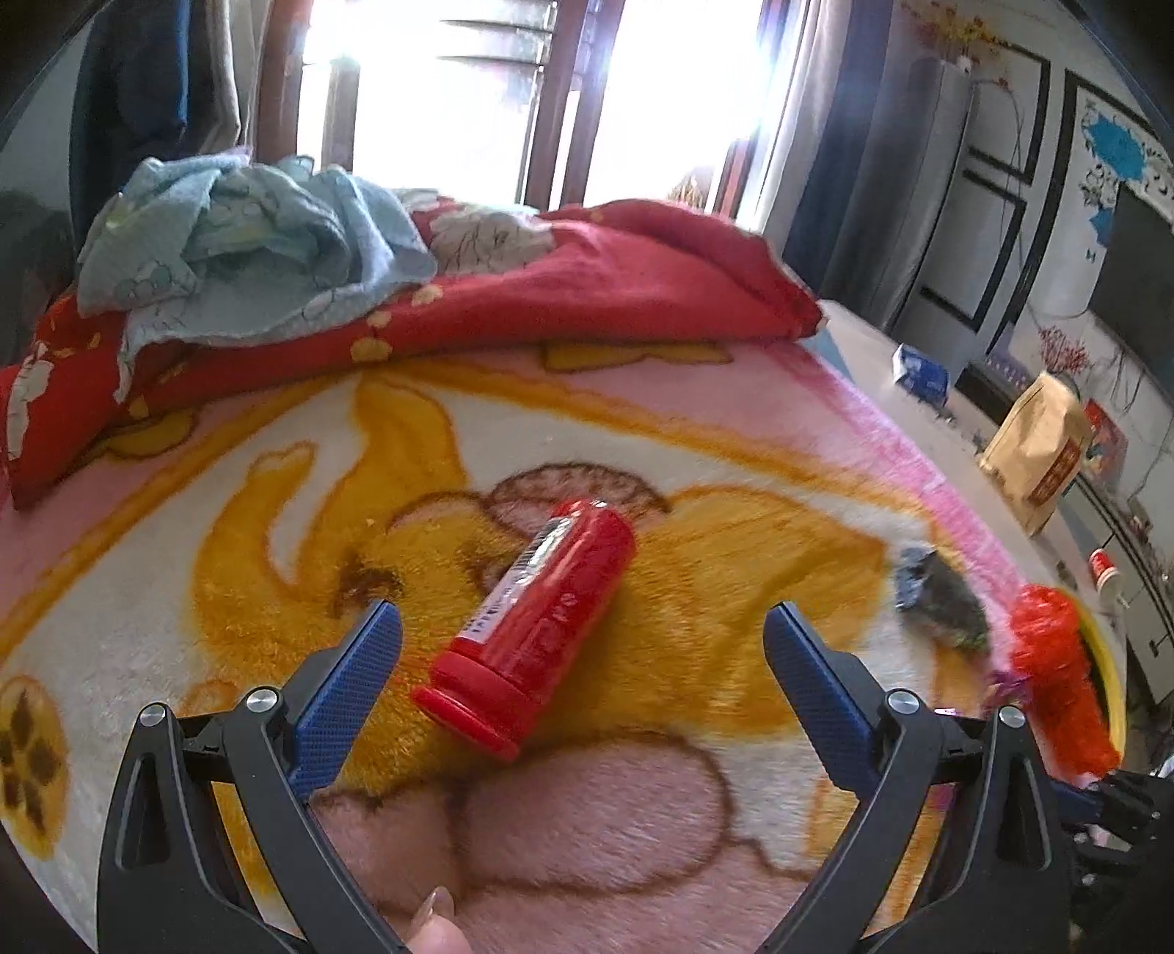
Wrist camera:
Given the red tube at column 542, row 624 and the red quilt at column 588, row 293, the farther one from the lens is the red quilt.
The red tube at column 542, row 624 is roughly 3 centimetres across.
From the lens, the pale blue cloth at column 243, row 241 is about 20 centimetres away.
